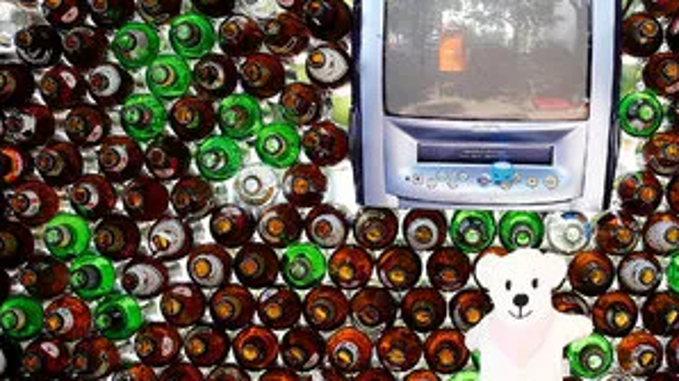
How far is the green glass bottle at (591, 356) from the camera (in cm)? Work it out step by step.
Endpoints: (566, 356), (615, 356)
Real span ≈ 8.0 cm
Apparent span = 615 − 566 = 49 px
Focal length ≈ 1200 px
Distance from the camera = focal length × real span ÷ apparent span = 1200 × 8.0 ÷ 49 = 195.9 cm
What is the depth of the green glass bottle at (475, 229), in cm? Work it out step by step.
Endpoints: (449, 231), (496, 231)
Real span ≈ 7.6 cm
Apparent span = 496 − 449 = 47 px
Distance from the camera = focal length × real span ÷ apparent span = 1200 × 7.6 ÷ 47 = 194.0 cm
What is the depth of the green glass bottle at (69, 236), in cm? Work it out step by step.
Endpoints: (40, 236), (92, 236)
Real span ≈ 8.4 cm
Apparent span = 92 − 40 = 52 px
Distance from the camera = focal length × real span ÷ apparent span = 1200 × 8.4 ÷ 52 = 193.8 cm
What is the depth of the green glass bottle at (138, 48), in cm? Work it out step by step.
Endpoints: (110, 45), (160, 45)
Real span ≈ 8.3 cm
Apparent span = 160 − 110 = 50 px
Distance from the camera = focal length × real span ÷ apparent span = 1200 × 8.3 ÷ 50 = 199.2 cm
